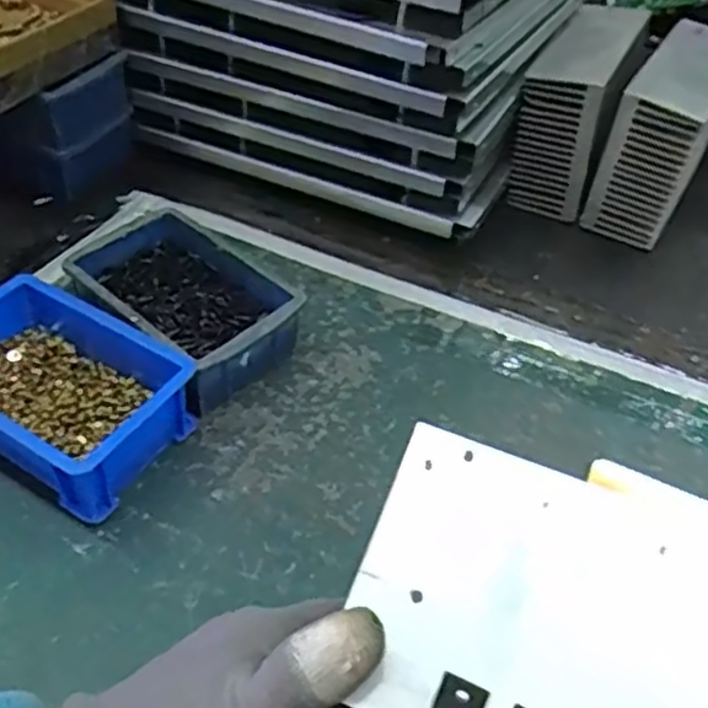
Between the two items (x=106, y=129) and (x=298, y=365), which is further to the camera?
(x=106, y=129)

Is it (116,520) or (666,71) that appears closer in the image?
(116,520)

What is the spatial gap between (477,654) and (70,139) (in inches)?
20.55

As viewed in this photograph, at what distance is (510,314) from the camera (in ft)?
1.941

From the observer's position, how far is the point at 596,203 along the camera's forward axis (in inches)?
25.66

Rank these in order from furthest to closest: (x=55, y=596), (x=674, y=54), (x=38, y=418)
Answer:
(x=674, y=54) → (x=38, y=418) → (x=55, y=596)

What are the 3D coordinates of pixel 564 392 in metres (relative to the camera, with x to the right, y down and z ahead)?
(0.140, 0.026, 0.537)

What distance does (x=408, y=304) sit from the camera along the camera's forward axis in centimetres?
58.9

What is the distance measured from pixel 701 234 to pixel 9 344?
1.777 feet

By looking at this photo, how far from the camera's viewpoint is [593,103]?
1.984 feet

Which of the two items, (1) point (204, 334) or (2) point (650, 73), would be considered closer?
(1) point (204, 334)

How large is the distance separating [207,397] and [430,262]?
0.750 feet

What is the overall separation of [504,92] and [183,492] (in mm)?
382

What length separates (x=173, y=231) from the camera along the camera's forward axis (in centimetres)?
56.5

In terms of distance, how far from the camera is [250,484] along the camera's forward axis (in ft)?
1.528

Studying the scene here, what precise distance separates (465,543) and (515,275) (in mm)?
373

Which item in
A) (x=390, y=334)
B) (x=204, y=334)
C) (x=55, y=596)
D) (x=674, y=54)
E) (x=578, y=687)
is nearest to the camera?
(x=578, y=687)

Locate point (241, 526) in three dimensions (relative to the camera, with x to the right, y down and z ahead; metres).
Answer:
(-0.063, 0.096, 0.444)

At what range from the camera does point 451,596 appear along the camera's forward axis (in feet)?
0.905

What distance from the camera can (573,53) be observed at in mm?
661

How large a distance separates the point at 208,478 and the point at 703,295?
1.302ft

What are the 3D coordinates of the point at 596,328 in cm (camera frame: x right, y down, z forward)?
(17.5, -1.8, 58.4)

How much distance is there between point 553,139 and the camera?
638 mm
